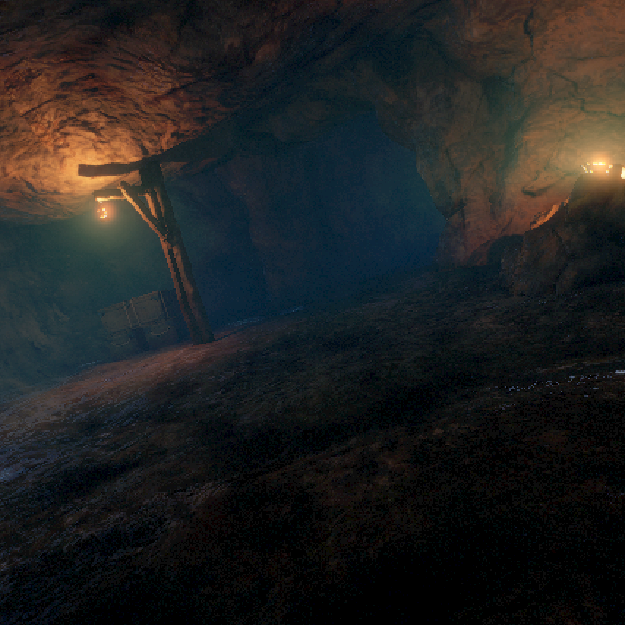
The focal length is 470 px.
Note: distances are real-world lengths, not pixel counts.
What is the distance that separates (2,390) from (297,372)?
1391cm

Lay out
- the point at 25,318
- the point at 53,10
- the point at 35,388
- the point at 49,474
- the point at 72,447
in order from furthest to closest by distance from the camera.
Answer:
the point at 25,318, the point at 35,388, the point at 53,10, the point at 72,447, the point at 49,474

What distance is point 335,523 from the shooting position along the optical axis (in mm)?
2044

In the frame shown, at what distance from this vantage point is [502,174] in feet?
34.4

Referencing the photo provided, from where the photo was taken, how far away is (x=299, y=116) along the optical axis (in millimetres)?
12358

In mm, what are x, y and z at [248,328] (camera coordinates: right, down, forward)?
(-1733, 446, 12187)

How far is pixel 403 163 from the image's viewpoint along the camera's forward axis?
1873 cm

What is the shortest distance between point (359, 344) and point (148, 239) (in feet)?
44.9

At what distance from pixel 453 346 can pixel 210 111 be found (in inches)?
286

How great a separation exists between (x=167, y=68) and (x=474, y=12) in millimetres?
5762

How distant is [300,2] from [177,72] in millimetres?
2085

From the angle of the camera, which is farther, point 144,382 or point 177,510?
point 144,382

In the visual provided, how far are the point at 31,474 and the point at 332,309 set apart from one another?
7993mm

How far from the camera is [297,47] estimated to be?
27.6 feet

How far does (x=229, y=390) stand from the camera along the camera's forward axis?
5756 mm

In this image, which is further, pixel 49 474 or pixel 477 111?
pixel 477 111

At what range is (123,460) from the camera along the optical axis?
4.19 meters

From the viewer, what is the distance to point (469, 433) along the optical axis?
2.50 meters

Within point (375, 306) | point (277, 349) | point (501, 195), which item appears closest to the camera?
point (277, 349)

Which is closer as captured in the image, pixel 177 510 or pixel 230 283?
pixel 177 510

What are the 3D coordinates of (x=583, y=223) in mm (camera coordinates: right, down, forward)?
(3315, -1087, 6136)

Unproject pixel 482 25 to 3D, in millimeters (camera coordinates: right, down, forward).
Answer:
(3079, -5266, 9118)

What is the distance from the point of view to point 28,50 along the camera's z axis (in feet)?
21.7
